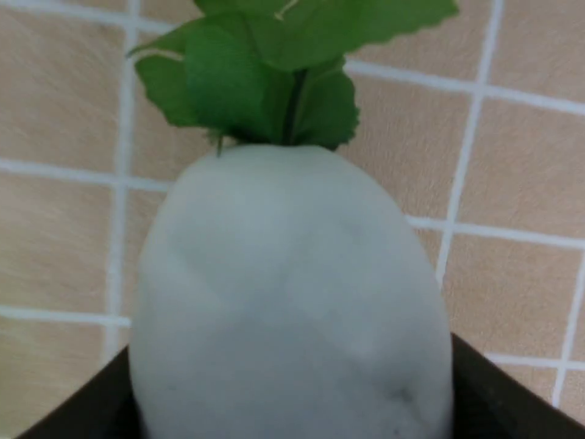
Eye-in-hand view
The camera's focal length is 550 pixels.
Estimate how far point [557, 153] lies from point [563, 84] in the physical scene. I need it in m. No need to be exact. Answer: 0.02 m
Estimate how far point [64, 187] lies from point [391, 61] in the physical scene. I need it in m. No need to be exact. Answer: 0.10 m
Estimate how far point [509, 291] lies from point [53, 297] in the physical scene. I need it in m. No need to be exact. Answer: 0.15 m
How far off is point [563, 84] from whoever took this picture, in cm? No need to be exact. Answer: 18 cm
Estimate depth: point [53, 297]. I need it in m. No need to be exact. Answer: 0.17 m
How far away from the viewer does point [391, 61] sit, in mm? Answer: 170 mm
